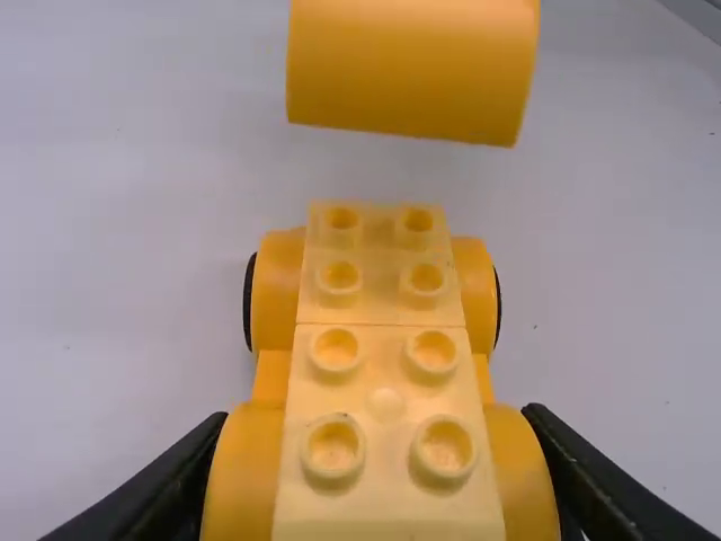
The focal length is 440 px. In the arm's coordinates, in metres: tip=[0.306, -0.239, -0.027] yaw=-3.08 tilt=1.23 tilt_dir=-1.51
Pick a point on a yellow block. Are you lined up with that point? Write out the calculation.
Yellow block: at (411, 68)
Going straight down, the gripper lands at: (372, 434)
Error right in the picture: about 0.007 m
Error up in the picture: about 0.028 m
Picture right, in the arm's axes = (cos(yaw), sin(yaw)) = (cos(-3.08), sin(-3.08)) = (-0.998, -0.062)
Picture up, in the arm's axes = (-sin(yaw), cos(yaw)) = (0.062, -0.998)
Move = error right * picture right + error up * picture up = 0.007 * (-0.998, -0.062) + 0.028 * (0.062, -0.998) = (-0.005, -0.028) m
Goal = tip + move = (0.306, -0.239) + (-0.005, -0.028) = (0.301, -0.267) m
Length of the move = sqrt((-0.005)^2 + (-0.028)^2) = 0.028 m
Lined up (within 0.02 m)? 0.028 >= 0.02, so no
